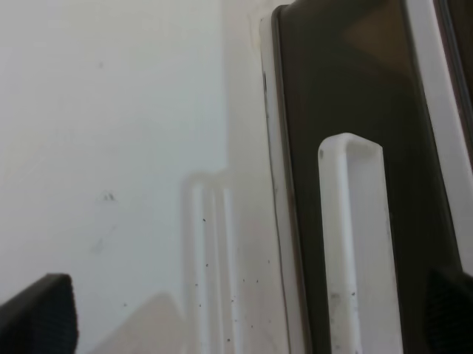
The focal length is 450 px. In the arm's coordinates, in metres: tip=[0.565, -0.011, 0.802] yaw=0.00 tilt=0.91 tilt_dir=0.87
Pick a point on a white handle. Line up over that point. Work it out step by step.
White handle: at (362, 291)
Going straight down, the gripper lands at: (130, 291)
Gap right in the image ≈ 0.058 m
Gap up in the image ≈ -0.001 m
Image right, in the arm's axes = (cos(yaw), sin(yaw)) = (cos(0.00), sin(0.00)) = (1.000, 0.000)
Image up, in the arm's axes = (-sin(yaw), cos(yaw)) = (0.000, 1.000)
Move = gap right * image right + gap up * image up = 0.058 * (1.000, 0.000) + (-0.001) * (0.000, 1.000) = (0.058, -0.001) m
Goal = tip + move = (0.565, -0.011) + (0.058, -0.001) = (0.623, -0.012) m
Distance to move = sqrt(0.058^2 + (-0.001)^2) = 0.058 m
Already lined up (within 0.02 m)? 0.058 >= 0.02, so no
